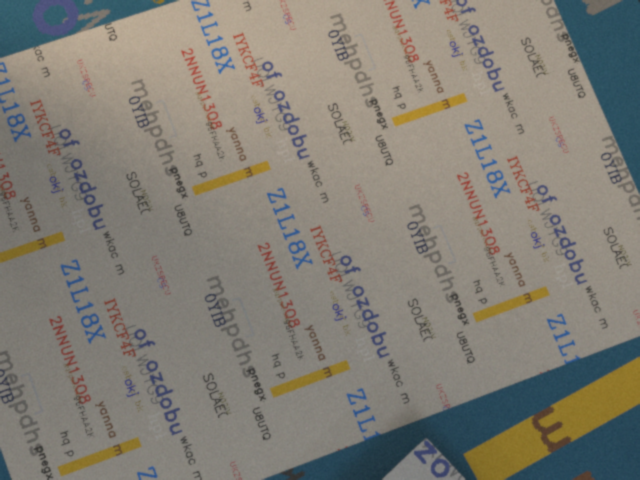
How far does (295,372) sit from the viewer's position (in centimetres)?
77.7

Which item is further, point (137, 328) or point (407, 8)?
point (407, 8)

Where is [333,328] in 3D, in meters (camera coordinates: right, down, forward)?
(0.006, 0.038, 0.784)

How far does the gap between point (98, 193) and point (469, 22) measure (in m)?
0.183

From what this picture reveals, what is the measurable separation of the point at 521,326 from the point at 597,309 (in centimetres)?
3.5

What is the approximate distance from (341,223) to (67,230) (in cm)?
11.7

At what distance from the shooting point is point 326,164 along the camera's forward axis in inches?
31.57

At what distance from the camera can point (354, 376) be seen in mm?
780

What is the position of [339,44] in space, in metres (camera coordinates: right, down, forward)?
(0.009, -0.087, 0.817)

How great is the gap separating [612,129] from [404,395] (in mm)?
154

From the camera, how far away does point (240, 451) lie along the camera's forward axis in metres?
0.766

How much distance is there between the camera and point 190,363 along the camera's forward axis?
2.537 ft

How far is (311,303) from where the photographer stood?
786 millimetres

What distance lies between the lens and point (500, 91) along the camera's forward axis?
0.819 meters

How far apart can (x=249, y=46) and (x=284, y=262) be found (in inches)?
3.89

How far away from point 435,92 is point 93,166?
15.4cm

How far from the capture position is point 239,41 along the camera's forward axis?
2.664ft

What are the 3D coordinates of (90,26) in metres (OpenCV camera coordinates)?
(-0.100, -0.093, 0.807)

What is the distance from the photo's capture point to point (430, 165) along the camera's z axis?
807 mm
